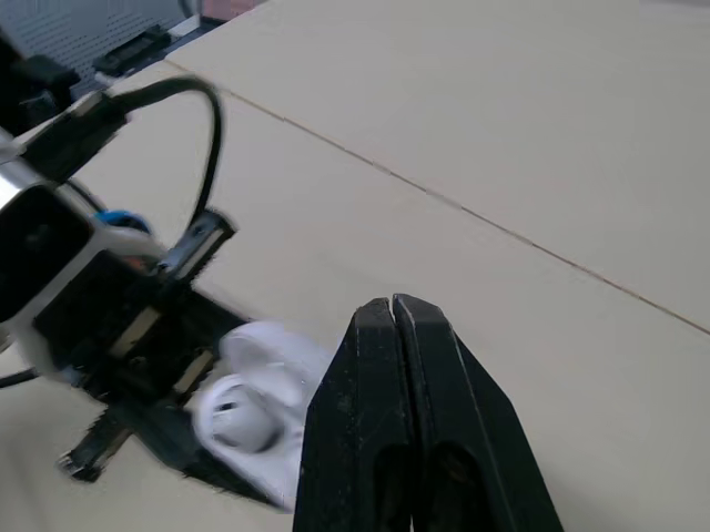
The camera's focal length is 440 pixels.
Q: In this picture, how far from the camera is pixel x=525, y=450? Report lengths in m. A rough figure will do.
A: ~0.06 meters
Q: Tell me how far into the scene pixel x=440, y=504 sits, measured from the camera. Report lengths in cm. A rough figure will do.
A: ~6 centimeters
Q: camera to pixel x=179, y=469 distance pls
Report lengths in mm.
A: ~128 millimeters
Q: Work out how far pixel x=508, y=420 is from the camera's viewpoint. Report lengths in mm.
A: ~63 millimeters
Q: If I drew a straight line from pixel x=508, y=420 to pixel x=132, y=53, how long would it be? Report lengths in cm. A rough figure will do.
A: ~123 centimeters
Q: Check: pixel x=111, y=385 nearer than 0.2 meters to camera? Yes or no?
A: Yes
